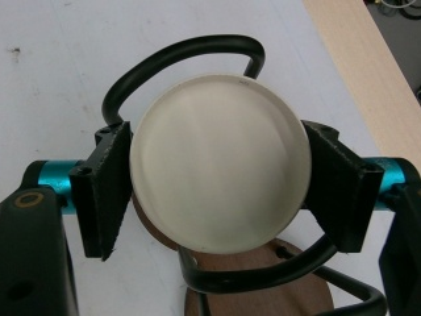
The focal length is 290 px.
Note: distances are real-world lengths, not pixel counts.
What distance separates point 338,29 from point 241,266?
9.10 inches

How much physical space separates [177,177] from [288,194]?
37 mm

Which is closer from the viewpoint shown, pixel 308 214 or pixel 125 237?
pixel 125 237

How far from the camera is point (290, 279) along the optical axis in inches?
3.53

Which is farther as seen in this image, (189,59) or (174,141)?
(189,59)

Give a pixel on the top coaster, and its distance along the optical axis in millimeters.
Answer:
(219, 172), 95 millimeters

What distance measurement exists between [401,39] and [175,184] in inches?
49.87

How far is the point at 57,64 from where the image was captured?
0.727ft

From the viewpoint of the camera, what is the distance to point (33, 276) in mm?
49

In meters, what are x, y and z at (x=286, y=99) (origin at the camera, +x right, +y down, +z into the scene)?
(0.062, -0.048, 0.241)

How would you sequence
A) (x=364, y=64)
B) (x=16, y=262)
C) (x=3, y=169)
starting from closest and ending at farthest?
(x=16, y=262) → (x=3, y=169) → (x=364, y=64)

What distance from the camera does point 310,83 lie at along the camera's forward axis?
0.246 m

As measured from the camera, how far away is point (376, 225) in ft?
0.767

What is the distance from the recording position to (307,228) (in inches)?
8.95

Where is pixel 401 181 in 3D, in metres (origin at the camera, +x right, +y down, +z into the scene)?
(0.055, 0.007, 0.086)

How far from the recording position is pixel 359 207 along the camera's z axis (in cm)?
8.1

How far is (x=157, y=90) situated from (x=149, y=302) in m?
0.161

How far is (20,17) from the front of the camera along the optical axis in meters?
0.224
